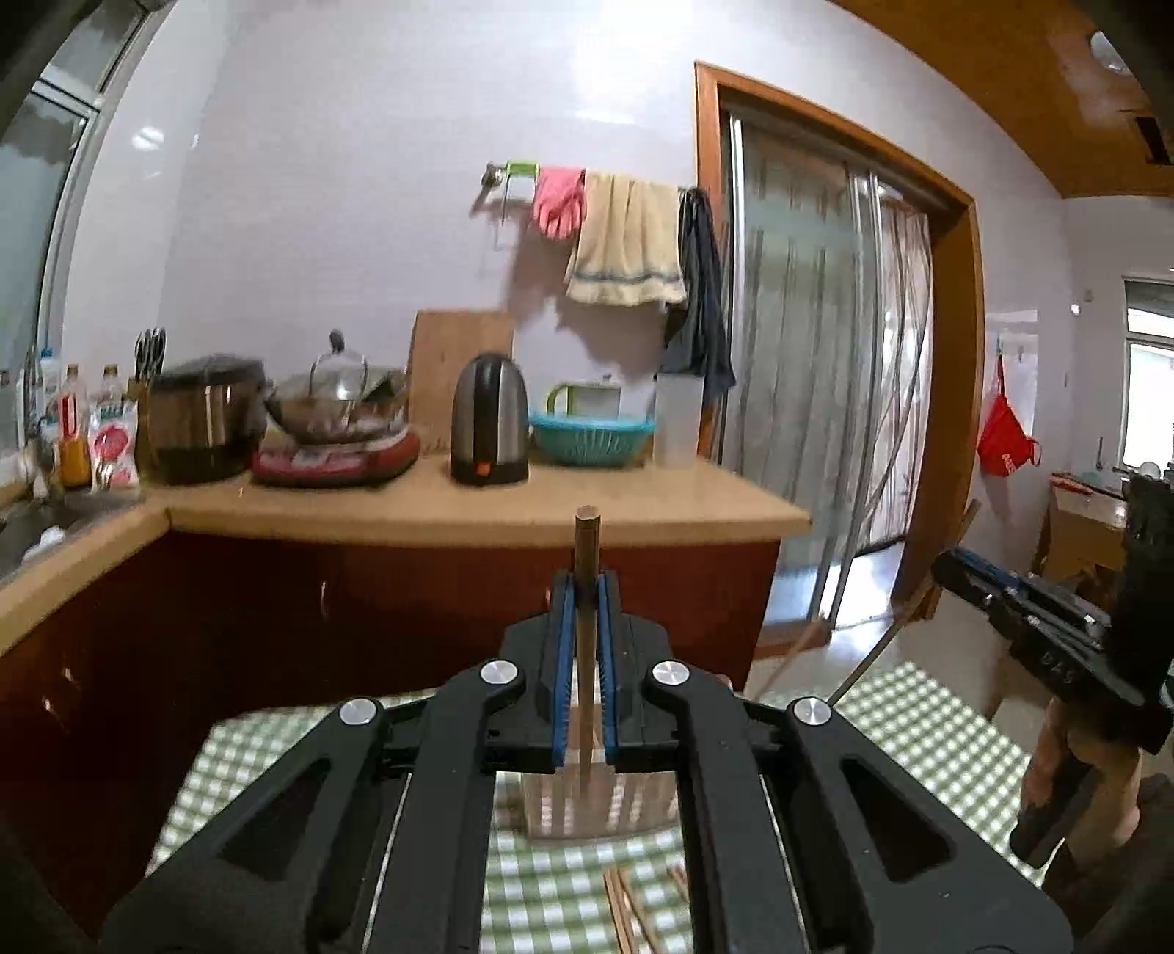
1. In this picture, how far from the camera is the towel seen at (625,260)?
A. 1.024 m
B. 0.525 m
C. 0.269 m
A
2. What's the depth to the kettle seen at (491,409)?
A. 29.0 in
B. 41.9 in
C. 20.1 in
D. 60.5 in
A
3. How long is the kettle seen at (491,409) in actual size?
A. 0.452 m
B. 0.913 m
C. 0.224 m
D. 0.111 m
C
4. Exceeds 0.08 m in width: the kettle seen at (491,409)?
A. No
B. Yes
B
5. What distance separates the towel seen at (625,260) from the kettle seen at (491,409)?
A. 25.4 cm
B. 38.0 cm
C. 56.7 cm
C
